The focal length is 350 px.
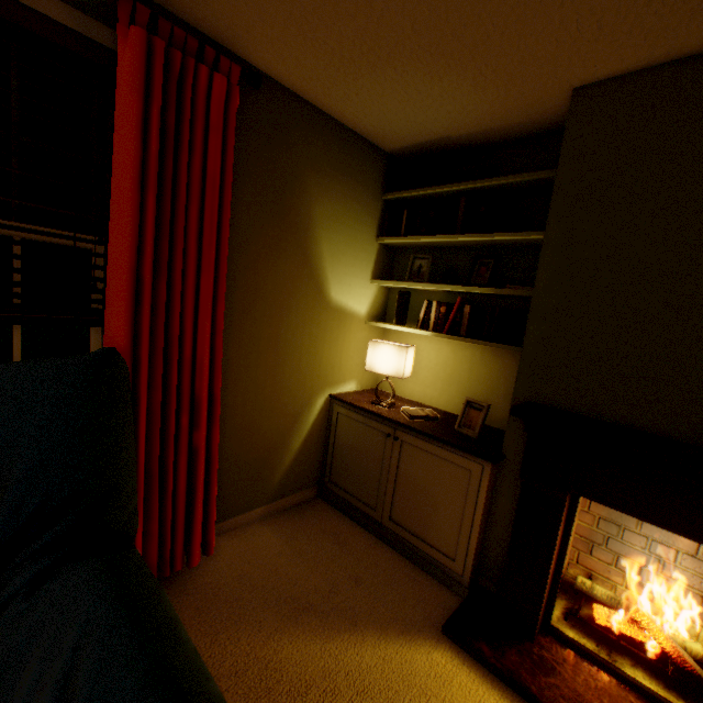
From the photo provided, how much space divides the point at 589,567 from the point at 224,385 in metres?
2.19

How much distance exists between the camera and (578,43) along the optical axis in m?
1.32

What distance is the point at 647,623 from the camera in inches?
60.0

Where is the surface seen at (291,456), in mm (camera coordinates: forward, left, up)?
(2357, 401, -704)

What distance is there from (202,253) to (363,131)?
138 centimetres

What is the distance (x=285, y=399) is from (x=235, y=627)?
1141 millimetres

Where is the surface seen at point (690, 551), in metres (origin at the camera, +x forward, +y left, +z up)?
(1.61, -1.56, -0.92)

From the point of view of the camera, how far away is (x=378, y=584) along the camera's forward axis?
1848mm

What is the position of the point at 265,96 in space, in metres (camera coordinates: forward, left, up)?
(1.77, 0.43, 1.29)

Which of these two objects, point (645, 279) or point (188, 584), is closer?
point (645, 279)

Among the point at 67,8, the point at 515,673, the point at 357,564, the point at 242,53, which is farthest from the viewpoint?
the point at 357,564

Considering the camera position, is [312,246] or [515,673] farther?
[312,246]

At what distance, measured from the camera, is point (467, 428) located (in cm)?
201

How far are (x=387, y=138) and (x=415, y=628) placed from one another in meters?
2.73

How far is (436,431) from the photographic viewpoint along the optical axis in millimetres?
2008

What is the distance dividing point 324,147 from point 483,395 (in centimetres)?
182

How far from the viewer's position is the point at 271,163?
6.11 feet

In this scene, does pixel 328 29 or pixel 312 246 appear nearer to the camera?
pixel 328 29

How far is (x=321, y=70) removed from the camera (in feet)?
5.48

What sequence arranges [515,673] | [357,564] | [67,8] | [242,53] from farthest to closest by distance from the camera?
[357,564] → [242,53] → [515,673] → [67,8]

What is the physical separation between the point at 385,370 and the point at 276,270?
36.6 inches

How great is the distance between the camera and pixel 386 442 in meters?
2.18

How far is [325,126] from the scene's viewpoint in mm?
2062
